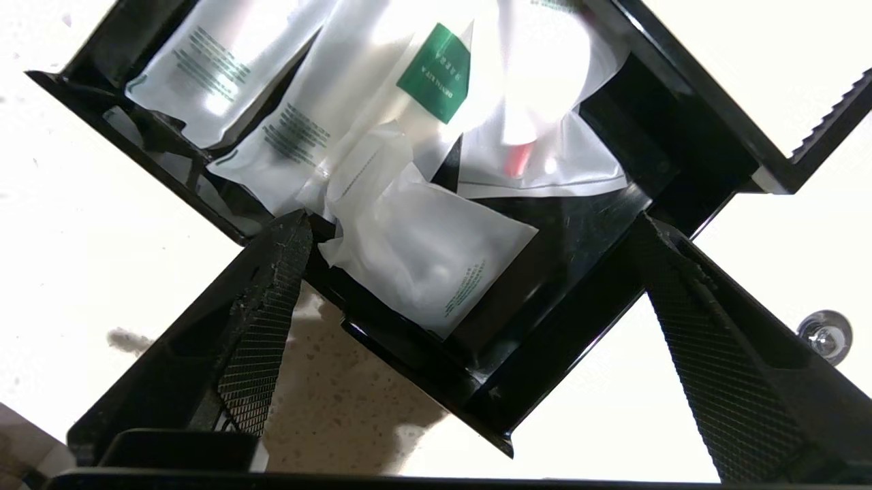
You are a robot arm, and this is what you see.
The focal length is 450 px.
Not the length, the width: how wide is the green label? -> 0.025m
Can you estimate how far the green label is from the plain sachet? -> 0.074m
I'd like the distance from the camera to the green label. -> 0.173m
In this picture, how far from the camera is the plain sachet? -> 0.177m
